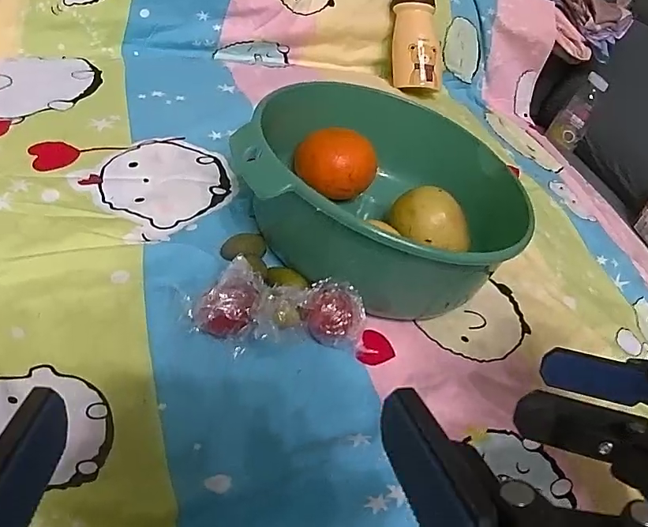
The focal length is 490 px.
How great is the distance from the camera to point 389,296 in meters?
0.28

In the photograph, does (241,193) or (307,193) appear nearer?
(307,193)

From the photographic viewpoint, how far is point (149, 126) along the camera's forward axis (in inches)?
15.21

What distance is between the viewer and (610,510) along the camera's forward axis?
0.818 ft

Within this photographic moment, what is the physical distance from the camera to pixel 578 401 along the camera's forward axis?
0.507 feet

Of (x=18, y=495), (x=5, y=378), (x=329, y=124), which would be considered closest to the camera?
(x=18, y=495)

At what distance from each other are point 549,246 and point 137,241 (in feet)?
1.29

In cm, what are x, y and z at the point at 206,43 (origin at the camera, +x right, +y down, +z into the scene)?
(-13.9, -27.8, 55.3)

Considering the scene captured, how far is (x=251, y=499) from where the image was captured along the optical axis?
0.638 ft

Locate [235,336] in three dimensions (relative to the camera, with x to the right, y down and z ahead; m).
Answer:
(-0.047, 0.039, 0.256)

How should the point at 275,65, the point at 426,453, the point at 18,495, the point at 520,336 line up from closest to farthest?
the point at 18,495 → the point at 426,453 → the point at 520,336 → the point at 275,65

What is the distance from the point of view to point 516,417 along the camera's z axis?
0.17 m

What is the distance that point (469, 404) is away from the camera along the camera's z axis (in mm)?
275

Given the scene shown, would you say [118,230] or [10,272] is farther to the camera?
[118,230]

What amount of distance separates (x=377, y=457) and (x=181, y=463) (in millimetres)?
97

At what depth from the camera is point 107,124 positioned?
0.37 m

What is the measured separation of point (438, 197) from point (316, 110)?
0.12 m

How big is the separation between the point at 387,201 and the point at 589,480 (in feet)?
0.90

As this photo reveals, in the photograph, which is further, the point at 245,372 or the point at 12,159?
the point at 12,159

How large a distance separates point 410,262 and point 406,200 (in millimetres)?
98

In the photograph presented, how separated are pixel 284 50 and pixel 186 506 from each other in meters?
0.58

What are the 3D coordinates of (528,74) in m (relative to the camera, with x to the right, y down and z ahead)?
(0.392, -0.341, 0.794)

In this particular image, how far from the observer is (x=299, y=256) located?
0.951ft
